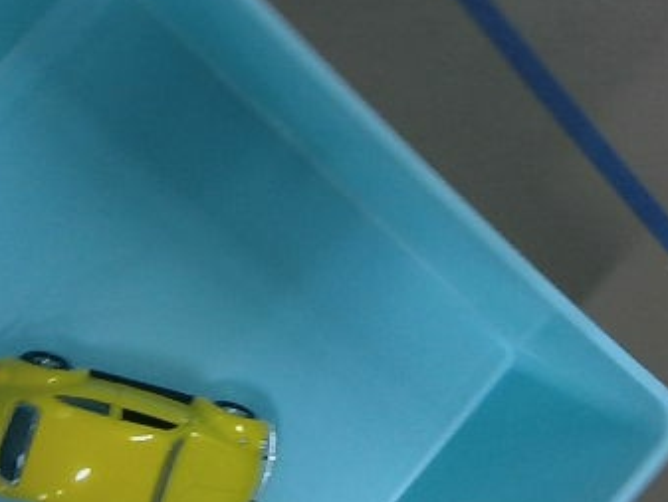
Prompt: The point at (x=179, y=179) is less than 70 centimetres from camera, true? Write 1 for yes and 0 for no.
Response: 1

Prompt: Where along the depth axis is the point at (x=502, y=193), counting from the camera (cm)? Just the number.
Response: 38.3

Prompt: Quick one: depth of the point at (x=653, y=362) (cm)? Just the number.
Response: 40.7

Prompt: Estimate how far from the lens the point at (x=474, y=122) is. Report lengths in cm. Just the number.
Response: 37.8

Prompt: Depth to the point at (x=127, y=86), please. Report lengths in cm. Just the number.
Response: 34.1

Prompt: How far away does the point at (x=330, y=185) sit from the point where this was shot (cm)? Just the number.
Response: 35.9

